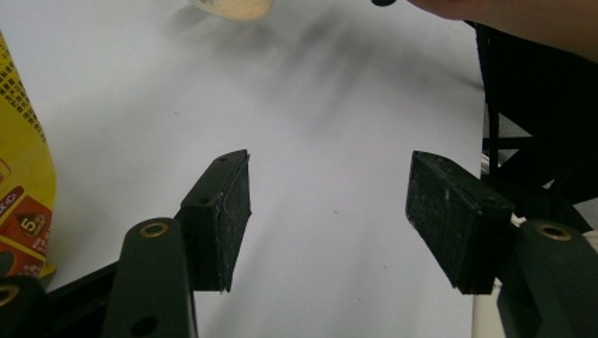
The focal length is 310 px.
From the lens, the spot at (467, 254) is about 3 inches away.
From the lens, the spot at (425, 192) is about 4 inches away.
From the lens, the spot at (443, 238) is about 3 inches away.
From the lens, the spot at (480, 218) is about 3 inches away.
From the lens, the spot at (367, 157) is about 10 inches away.
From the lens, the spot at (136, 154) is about 7 inches away.
